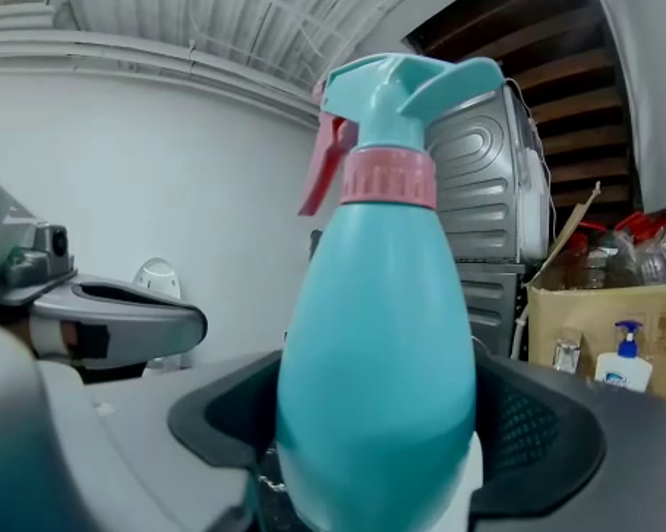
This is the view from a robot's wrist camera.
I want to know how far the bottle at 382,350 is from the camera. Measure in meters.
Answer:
0.05 m
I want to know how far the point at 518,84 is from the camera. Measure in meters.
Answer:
0.84 m
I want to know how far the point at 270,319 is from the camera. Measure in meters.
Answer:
2.06 m
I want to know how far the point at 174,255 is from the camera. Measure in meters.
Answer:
1.67 m
